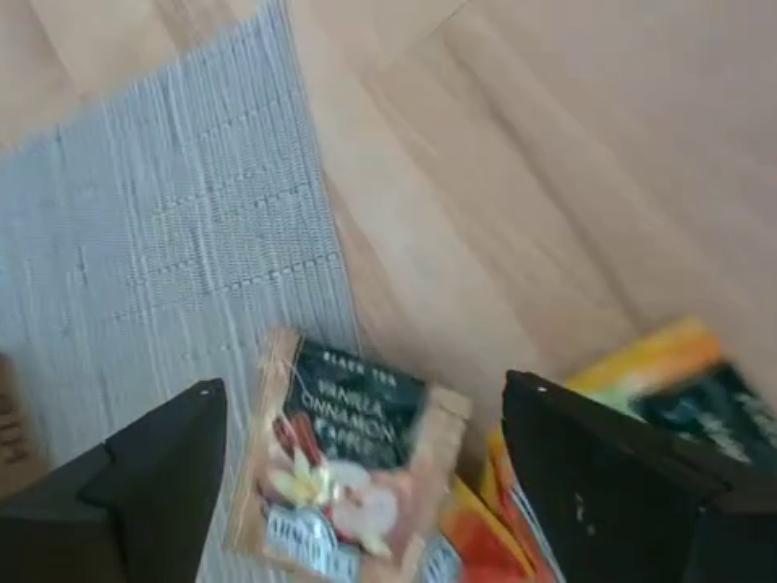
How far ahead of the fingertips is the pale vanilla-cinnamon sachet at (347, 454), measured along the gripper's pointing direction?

0.030 metres

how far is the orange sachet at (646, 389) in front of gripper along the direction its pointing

0.015 metres

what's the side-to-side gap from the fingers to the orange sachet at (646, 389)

right by 0.071 metres

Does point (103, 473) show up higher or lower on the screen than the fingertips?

lower

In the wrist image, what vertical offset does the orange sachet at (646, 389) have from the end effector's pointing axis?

down by 0.009 metres

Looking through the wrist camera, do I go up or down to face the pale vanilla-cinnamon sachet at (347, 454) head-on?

down

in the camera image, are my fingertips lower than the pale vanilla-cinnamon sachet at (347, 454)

no

